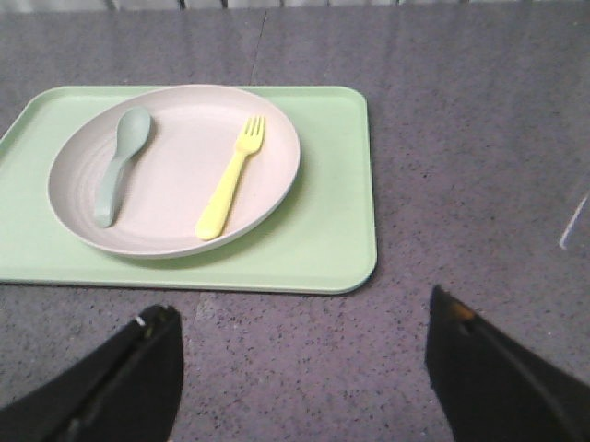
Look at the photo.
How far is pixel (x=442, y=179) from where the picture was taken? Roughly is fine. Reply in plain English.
16 inches or so.

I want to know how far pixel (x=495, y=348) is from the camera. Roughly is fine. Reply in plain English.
3 inches.

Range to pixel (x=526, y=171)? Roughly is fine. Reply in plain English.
I'd estimate 16 inches.

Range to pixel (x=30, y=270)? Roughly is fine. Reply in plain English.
Its depth is about 15 inches.

